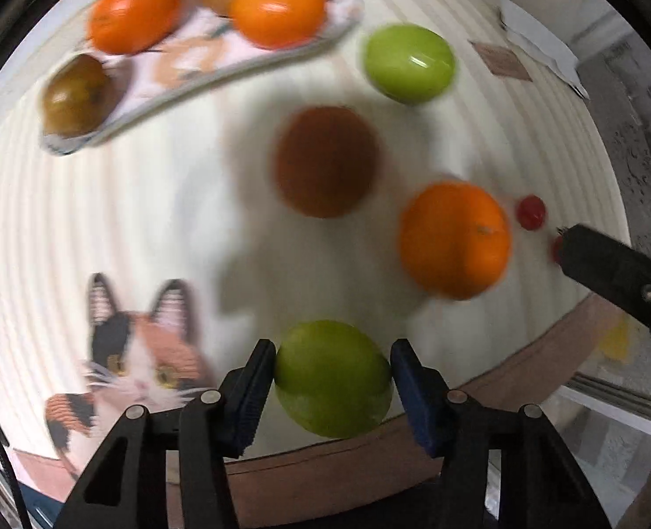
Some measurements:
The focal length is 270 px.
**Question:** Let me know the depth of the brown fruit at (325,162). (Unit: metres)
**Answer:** about 0.098 m

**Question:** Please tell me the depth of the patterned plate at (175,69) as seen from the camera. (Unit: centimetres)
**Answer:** about 13.5 cm

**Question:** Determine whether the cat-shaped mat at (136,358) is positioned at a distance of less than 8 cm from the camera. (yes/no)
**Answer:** no

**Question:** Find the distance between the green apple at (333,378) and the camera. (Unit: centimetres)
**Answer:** about 9.4 cm

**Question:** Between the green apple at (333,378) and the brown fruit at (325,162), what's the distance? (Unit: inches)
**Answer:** about 3.2 in

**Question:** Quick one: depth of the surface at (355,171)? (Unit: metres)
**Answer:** about 0.102 m

